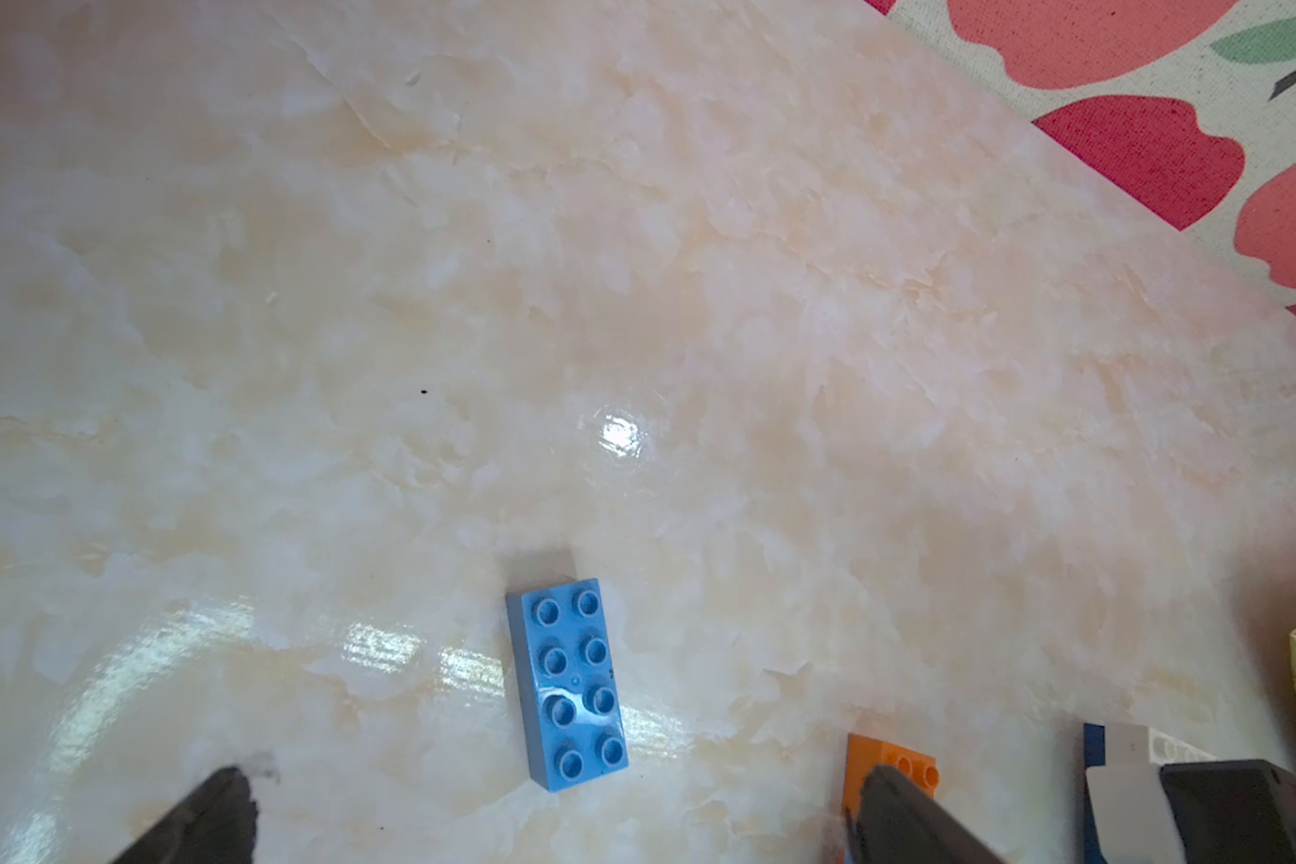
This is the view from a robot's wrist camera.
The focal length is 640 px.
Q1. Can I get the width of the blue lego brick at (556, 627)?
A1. 34 mm

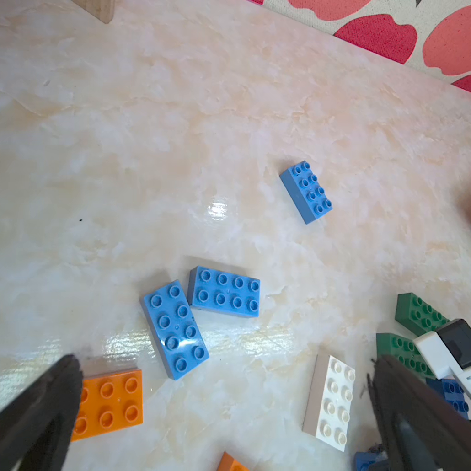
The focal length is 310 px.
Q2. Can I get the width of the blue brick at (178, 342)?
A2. 34 mm

